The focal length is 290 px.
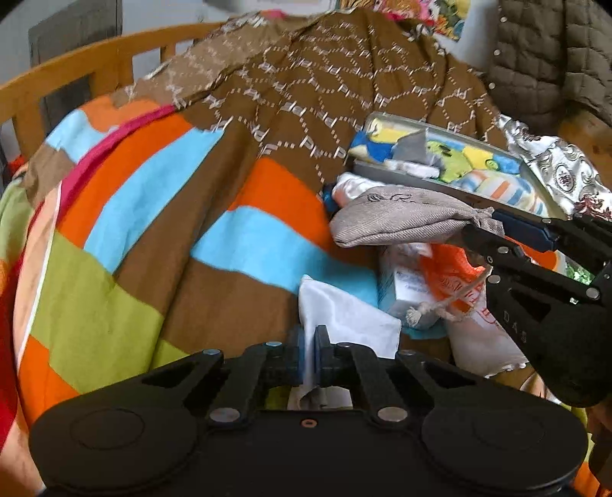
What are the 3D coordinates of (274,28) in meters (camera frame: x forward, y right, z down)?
(0.708, -0.120, -0.777)

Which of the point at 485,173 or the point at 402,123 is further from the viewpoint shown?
the point at 402,123

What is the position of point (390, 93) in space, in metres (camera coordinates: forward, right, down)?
(0.537, 0.177, -0.377)

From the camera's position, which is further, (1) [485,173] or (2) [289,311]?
(1) [485,173]

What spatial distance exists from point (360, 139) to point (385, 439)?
17.13 inches

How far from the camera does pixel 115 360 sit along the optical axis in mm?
149

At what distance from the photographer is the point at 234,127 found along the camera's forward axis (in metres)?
0.307

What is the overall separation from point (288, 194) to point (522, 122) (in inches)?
33.65

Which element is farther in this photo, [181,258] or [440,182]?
[440,182]

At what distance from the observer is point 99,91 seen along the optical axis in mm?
358

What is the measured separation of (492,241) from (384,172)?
0.215 m

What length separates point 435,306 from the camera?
226 mm

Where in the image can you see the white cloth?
(344, 317)

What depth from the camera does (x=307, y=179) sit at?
311 mm

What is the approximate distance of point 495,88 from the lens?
26.04 inches

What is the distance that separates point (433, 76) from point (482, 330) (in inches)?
25.13

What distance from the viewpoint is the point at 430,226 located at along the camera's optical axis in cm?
20.1

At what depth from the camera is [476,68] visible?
2.840ft
